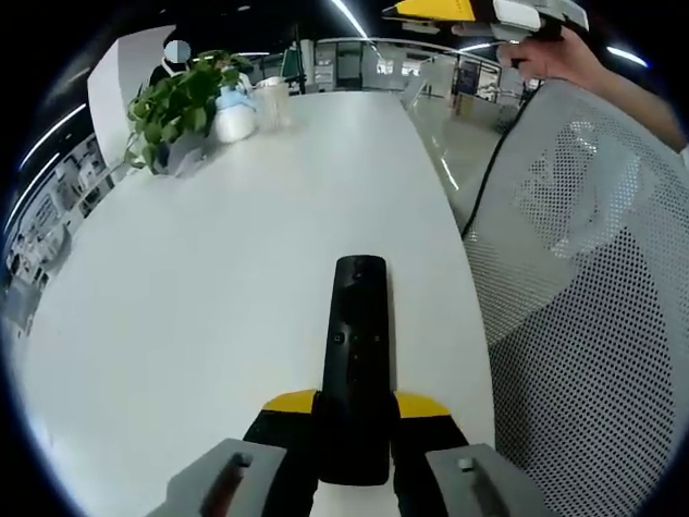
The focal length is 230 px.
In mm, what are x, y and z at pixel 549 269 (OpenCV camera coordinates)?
(167, 6, 133)

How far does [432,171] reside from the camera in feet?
0.949

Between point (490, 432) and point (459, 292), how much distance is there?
112 mm

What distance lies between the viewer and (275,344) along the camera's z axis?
146 millimetres

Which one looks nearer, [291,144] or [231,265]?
[231,265]

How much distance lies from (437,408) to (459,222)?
0.223m

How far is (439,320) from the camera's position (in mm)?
151

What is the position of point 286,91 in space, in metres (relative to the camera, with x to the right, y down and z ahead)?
(-0.150, -0.424, 0.460)

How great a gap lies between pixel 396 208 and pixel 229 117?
1.704 ft

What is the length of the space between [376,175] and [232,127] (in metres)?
0.456

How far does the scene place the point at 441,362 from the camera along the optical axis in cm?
13.1

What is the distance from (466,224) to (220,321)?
0.263 m

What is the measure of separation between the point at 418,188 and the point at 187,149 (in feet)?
1.718

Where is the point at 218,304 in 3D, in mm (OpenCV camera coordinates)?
(-104, 36, 166)

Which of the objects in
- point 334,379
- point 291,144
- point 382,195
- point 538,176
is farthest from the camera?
point 291,144

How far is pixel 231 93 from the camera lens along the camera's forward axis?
425 millimetres

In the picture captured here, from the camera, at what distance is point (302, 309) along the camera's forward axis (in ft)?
0.537

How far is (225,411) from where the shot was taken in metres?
0.114

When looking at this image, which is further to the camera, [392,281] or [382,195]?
[382,195]

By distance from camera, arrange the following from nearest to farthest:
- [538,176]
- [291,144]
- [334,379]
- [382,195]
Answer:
[334,379], [538,176], [382,195], [291,144]

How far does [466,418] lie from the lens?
10.3cm

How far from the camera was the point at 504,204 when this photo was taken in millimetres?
185

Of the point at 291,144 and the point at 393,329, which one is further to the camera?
the point at 291,144
